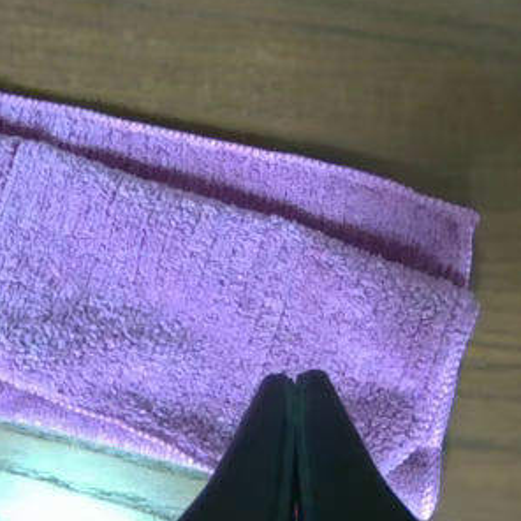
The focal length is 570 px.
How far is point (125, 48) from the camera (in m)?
0.224
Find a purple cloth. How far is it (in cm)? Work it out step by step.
Location: (58, 266)
Edges: (49, 428), (117, 121)
Size in pixels = √((117 - 49)² + (428 - 121)²) = 314 px
Actual size ≈ 11.4 cm
Depth = focal length × actual size / size in pixels = 570 × 11.4 / 314 = 20.7 cm
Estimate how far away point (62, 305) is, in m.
0.199
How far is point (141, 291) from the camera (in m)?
0.200
